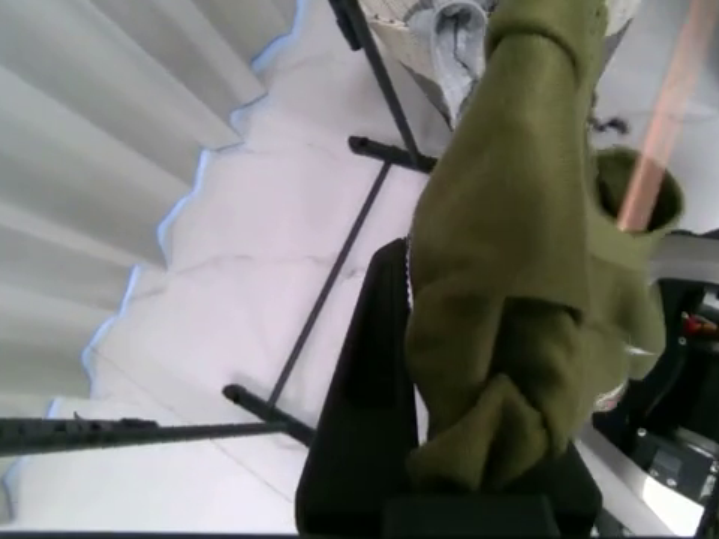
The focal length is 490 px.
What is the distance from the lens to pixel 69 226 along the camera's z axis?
114.0 centimetres

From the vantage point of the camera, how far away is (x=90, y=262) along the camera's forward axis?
129.1 centimetres

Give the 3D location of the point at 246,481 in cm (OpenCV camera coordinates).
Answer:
(-26.6, 50.3, 114.5)

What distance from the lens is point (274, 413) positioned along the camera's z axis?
114.7cm

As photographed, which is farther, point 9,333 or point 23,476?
point 23,476

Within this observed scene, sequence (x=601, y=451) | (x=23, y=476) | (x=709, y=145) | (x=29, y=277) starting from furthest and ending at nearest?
(x=23, y=476) > (x=29, y=277) > (x=709, y=145) > (x=601, y=451)

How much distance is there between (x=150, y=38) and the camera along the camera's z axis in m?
1.124

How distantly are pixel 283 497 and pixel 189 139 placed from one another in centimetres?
99.0

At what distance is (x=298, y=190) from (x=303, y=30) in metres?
0.553

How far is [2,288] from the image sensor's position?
1.115 meters

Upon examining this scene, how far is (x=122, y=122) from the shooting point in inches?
46.92

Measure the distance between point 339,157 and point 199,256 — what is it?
48.0 centimetres

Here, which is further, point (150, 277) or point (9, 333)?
point (150, 277)

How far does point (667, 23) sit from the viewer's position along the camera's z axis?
113.3 centimetres

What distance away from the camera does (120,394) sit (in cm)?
132.6

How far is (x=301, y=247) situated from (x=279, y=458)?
525 millimetres

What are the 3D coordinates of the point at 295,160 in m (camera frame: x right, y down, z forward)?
(-0.177, -0.306, 1.368)

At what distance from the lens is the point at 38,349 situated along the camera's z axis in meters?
1.265

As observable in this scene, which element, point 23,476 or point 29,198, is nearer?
point 29,198

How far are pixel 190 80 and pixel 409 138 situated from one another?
0.598 m

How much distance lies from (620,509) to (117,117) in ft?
4.283

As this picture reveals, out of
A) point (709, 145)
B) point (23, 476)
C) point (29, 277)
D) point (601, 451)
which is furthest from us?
point (23, 476)

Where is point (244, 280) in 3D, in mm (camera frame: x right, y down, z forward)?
(-305, 30, 1306)
